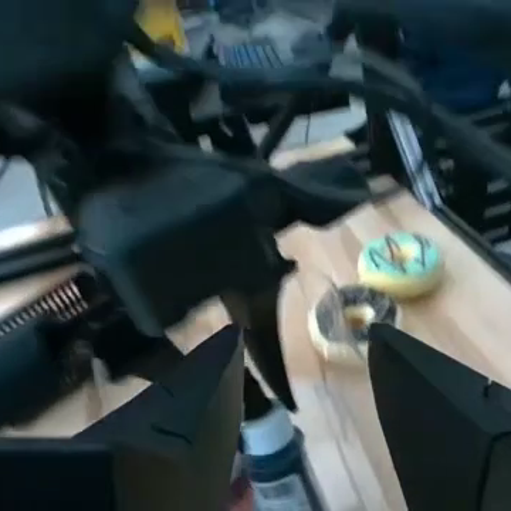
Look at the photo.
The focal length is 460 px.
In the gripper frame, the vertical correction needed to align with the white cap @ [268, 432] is 0.092 m down.
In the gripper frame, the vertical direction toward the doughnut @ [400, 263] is down.
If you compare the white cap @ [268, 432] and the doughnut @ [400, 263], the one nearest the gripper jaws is the white cap.
